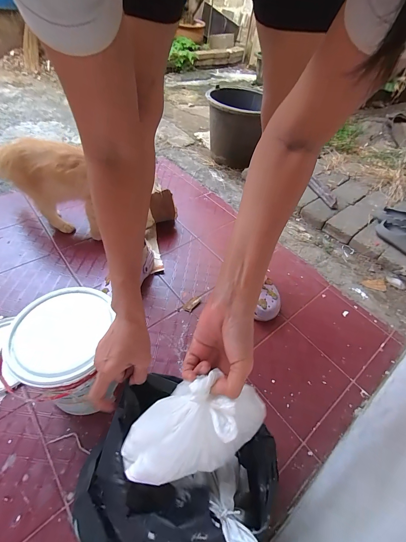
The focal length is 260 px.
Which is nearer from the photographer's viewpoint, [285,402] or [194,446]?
[194,446]

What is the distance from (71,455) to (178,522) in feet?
0.854

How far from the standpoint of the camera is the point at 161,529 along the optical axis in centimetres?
33.4

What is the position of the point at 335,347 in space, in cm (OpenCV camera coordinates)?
(34.4, 19.9, 68.7)

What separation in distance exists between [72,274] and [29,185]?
293 mm

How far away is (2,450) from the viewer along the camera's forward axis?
47.7 centimetres

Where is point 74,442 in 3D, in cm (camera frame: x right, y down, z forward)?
(-24.5, 32.6, 49.5)

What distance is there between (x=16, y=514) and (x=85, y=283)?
0.486 metres

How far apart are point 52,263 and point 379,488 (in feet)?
2.824

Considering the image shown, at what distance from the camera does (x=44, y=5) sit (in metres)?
0.172

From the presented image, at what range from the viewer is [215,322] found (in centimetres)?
29.3

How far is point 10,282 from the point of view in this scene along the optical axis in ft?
2.372

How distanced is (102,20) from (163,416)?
1.258 feet

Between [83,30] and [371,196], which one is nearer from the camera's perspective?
[83,30]

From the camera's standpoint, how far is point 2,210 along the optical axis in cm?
94.4

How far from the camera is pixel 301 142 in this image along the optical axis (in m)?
0.297

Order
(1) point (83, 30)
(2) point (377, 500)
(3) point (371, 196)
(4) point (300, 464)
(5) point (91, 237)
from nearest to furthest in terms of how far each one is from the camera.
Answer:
1. (1) point (83, 30)
2. (2) point (377, 500)
3. (4) point (300, 464)
4. (5) point (91, 237)
5. (3) point (371, 196)

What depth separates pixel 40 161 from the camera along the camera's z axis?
2.234ft

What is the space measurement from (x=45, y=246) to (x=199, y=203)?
0.590 metres

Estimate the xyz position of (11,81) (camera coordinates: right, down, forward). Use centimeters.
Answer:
(-150.0, -148.1, 197.8)

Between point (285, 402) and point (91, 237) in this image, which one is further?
point (91, 237)

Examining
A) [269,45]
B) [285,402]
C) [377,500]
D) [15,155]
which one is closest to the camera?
[377,500]

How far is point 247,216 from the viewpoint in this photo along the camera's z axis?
1.019ft
